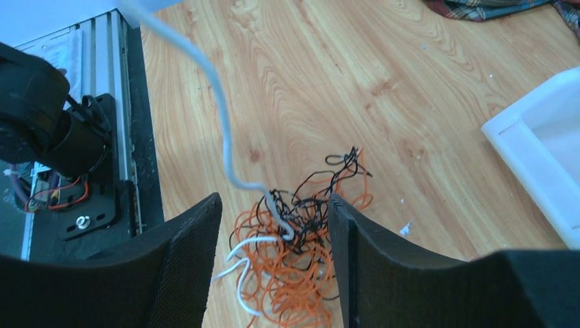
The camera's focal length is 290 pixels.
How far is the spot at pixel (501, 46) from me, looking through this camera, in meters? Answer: Somewhere near 0.342 m.
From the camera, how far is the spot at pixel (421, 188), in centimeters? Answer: 28.4 cm, roughly.
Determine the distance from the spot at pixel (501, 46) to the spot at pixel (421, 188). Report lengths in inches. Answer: I'd say 8.3 in.
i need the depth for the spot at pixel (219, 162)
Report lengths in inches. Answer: Close to 13.3 in.
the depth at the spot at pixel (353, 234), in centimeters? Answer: I'd estimate 9.4 cm.
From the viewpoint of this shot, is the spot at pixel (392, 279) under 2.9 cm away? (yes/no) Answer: no
